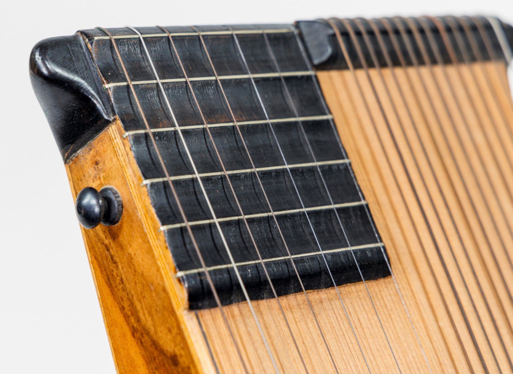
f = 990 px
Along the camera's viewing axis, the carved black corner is 27.8 cm out.
